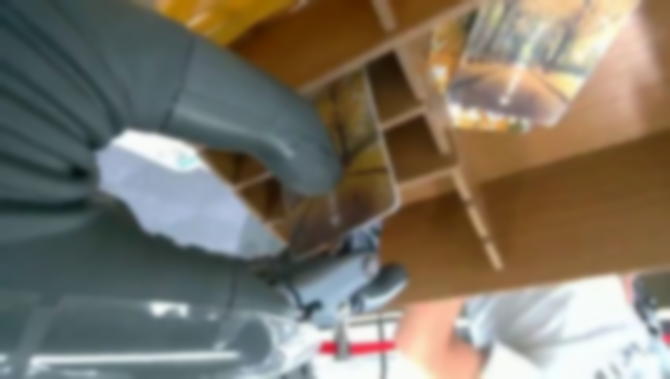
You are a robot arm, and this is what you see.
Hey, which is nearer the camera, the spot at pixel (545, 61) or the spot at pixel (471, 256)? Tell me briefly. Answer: It looks like the spot at pixel (545, 61) is nearer.
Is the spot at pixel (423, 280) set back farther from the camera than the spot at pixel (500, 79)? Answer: yep
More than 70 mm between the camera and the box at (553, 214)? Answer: yep
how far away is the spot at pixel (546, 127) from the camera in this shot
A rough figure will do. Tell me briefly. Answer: Roughly 175 mm from the viewpoint.
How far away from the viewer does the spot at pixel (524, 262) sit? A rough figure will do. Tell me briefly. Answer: The camera is 175 mm from the spot at pixel (524, 262).
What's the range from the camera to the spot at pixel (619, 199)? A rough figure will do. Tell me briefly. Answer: Roughly 162 mm from the viewpoint.
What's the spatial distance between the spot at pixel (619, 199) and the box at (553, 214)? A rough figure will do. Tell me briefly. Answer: Straight line: 28 mm.
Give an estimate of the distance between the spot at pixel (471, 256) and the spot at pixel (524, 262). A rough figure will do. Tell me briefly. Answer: I'd say 27 mm.
